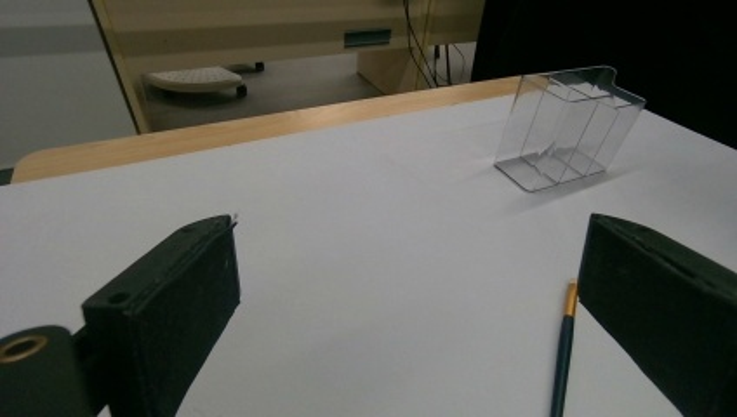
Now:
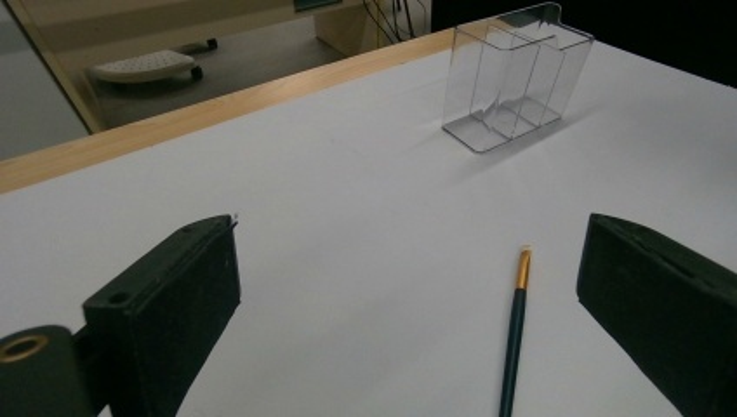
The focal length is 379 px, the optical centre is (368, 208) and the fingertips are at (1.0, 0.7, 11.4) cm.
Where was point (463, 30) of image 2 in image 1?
[529, 79]
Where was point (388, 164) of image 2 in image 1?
[442, 190]
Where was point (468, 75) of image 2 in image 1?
[524, 120]
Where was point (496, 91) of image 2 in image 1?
[551, 137]
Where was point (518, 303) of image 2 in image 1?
[567, 328]
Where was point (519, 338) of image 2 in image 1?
[568, 359]
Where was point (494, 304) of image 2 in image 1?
[542, 327]
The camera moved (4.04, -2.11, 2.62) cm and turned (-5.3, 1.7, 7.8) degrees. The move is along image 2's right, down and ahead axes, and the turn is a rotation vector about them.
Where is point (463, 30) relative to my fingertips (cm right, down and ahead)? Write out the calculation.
Match in image 1: (529, 79)
Lens distortion: small
Corrected for the turn = (529, 79) rotated by (5.3, -1.7, -7.8) degrees = (500, 20)
Shift in x = 500 - 463 = 37 px
Pixels from centre = 500 - 368 = 132 px
Depth = (focal length × move right - pixels from centre × move ahead) / shift = (379 × 4.04 - 132 × 2.62) / 37 = (1531.16 - 345.84) / 37 = 1185.32 / 37 = 32.0 cm
Right of the camera ≈ 8.0 cm
Down from the camera ≈ -15.2 cm
From the fingertips = (right, down, depth) - fingertips = (8.0, -15.2, 32.0) - (1.0, 0.7, 11.4) = (7.0, -15.9, 20.6) cm
Between the fingers? no
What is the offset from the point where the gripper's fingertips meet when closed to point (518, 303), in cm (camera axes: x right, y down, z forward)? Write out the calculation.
Match in image 1: (567, 328)
Lens distortion: small
Corrected for the turn = (567, 328) rotated by (5.3, -1.7, -7.8) degrees = (560, 263)
Shift in x = 560 - 518 = 42 px
Pixels from centre = 560 - 368 = 192 px
Depth = (focal length × move right - pixels from centre × move ahead) / shift = (379 × 4.04 - 192 × 2.62) / 42 = (1531.16 - 503.04) / 42 = 1028.12 / 42 = 24.5 cm
Right of the camera = (x - centre x) × depth / focal length = (518 - 368) × 24.5 / 379 = 9.7 cm
Down from the camera = (y - centre y) × depth / focal length = (303 - 208) × 24.5 / 379 = 6.1 cm
From the fingertips = (right, down, depth) - fingertips = (9.7, 6.1, 24.5) - (1.0, 0.7, 11.4) = (8.7, 5.4, 13.1) cm
Between the fingers? no
